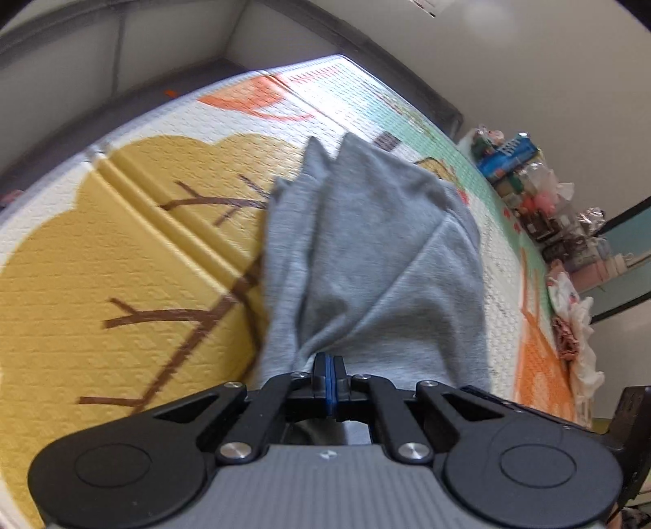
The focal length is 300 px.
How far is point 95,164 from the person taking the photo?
0.203 meters

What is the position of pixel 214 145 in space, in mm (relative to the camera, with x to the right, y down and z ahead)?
(-118, -143, 275)

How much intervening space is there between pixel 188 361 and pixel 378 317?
129mm

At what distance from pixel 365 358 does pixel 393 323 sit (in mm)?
27

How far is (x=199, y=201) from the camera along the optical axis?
240mm

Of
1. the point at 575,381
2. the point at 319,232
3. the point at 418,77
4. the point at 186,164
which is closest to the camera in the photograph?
the point at 319,232

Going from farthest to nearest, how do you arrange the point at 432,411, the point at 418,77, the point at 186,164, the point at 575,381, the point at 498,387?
the point at 418,77
the point at 575,381
the point at 498,387
the point at 186,164
the point at 432,411

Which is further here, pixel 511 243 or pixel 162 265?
pixel 511 243

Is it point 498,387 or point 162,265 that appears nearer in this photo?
point 162,265

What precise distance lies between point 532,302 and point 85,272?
27.56 inches

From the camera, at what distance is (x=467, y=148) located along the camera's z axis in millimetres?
677

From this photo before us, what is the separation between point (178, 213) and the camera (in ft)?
0.744

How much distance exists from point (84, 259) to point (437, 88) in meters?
1.420

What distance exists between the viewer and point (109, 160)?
0.692ft

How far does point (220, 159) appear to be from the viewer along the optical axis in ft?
0.889

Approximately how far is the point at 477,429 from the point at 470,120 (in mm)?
1444

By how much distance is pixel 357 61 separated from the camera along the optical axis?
1.128 metres

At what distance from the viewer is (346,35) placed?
3.443ft

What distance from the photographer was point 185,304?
0.201 meters

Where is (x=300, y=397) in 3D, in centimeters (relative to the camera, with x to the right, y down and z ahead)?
(-0.9, 3.7, 9.5)

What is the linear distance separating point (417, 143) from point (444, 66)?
91.7 cm

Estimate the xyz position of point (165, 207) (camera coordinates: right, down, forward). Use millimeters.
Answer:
(-138, -65, 223)

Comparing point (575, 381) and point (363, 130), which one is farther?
point (575, 381)
